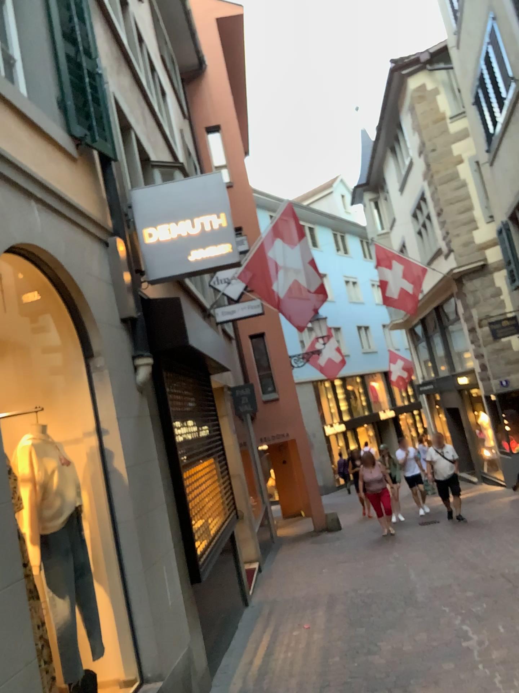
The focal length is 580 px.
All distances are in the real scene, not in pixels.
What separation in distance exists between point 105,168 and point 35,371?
1.66 m

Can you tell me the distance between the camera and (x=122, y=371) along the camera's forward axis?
13.2 ft

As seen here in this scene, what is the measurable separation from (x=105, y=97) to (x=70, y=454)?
2849mm

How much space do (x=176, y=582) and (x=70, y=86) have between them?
3.57 metres

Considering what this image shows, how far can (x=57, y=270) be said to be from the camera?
346 cm

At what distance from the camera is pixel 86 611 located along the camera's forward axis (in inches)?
130

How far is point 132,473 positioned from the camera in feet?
12.4

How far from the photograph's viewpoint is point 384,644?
4574 millimetres

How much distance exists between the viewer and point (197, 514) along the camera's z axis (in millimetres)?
4867

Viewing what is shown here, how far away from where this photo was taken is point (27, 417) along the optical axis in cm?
384

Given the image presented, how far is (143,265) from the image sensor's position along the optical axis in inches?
188

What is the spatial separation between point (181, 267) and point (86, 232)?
1.10 meters

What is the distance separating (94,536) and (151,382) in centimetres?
124

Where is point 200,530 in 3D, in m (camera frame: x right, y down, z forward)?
(-0.49, 1.61, 4.86)

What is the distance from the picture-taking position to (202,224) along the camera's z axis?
4863 mm

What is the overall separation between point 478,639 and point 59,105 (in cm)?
490

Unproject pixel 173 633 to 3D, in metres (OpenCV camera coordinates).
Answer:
(-0.56, 1.93, 3.80)

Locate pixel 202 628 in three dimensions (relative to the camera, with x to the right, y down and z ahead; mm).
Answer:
(-459, 2388, 4789)
